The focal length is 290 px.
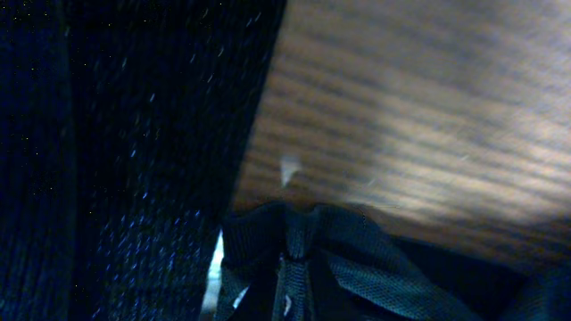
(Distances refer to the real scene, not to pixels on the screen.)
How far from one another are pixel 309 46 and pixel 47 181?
7.8 cm

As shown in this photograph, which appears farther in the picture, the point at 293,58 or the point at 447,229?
the point at 447,229

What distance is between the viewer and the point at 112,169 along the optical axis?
0.08 meters

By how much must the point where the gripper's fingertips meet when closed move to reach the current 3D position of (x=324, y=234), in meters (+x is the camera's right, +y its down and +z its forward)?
(0.013, -0.010, 0.000)

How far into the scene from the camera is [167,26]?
0.219ft

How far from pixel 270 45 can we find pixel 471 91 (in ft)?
0.20

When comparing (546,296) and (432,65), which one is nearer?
(432,65)

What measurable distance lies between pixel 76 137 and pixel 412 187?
9.8 centimetres

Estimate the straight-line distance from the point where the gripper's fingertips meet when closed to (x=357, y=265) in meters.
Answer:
0.03

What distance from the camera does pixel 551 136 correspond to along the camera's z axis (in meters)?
0.09

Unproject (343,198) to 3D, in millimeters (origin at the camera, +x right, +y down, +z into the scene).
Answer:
(18, 12, 94)

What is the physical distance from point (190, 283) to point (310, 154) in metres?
0.06

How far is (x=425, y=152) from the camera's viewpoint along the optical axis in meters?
0.09

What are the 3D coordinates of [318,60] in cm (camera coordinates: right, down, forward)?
(0.8, -2.7, 7.8)

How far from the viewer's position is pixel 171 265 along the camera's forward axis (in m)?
0.09

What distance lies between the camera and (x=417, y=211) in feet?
0.32

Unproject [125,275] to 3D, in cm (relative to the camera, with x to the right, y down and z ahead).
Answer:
(-5.1, 3.6, 9.0)

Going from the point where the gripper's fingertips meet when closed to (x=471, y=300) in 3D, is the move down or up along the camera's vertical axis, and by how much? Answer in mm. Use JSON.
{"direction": "down", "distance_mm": 20}

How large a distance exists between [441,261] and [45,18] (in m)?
0.14

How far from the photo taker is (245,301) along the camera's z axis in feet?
0.22

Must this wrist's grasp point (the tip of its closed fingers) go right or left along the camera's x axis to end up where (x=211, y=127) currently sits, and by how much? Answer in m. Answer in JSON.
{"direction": "left", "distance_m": 0.019}

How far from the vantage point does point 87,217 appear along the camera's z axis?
81 mm

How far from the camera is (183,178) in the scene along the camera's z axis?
0.08m

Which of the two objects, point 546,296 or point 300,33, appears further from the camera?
point 546,296

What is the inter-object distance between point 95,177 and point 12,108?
24 millimetres
